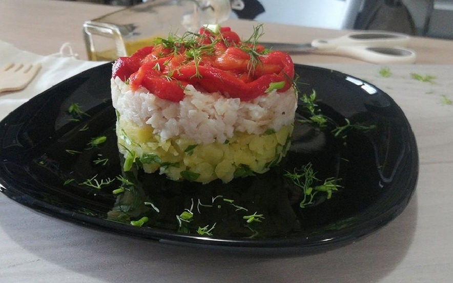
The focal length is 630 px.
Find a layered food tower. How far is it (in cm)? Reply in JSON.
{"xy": [205, 106], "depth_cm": 32.5}
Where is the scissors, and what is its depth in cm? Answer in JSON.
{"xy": [357, 47], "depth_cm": 56.3}
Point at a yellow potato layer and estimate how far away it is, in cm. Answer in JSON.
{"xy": [202, 156], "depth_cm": 33.9}
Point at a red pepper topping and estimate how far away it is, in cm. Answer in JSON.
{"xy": [206, 66], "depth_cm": 32.8}
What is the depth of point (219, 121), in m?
0.328
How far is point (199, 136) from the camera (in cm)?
33.2
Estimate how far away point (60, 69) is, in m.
0.485
